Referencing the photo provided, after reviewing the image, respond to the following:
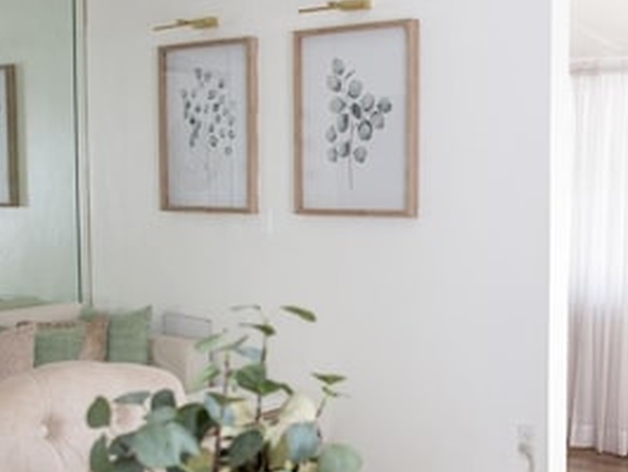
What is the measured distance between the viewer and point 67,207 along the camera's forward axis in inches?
196

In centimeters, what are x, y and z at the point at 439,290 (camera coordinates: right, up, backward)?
(48, -21, -374)

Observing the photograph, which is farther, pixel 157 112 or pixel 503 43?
pixel 157 112

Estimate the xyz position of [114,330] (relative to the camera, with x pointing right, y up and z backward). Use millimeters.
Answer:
(-874, -426, -4540)

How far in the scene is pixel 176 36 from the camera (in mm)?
4730

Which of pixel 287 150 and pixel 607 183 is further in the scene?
pixel 607 183

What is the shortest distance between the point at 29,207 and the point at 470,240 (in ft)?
7.43

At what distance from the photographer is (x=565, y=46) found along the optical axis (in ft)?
11.4

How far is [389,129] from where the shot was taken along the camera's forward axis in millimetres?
3842

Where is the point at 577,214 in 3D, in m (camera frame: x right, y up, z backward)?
(1.49, 0.12, -5.43)

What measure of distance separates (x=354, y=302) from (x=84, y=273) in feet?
5.50

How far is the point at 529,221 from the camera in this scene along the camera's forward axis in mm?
3482

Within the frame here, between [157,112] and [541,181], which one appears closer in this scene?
[541,181]

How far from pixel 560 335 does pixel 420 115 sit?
996mm

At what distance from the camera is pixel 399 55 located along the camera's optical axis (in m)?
3.81

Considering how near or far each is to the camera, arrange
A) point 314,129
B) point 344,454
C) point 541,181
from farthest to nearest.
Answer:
point 314,129 > point 541,181 > point 344,454

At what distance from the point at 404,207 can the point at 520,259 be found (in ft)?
1.75

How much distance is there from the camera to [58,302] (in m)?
4.93

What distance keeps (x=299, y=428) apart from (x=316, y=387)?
3.09 meters

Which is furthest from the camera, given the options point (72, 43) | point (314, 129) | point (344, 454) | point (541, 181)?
point (72, 43)

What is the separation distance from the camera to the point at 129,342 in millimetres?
4522

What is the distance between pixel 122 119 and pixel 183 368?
4.34ft

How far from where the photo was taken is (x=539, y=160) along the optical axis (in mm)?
3450
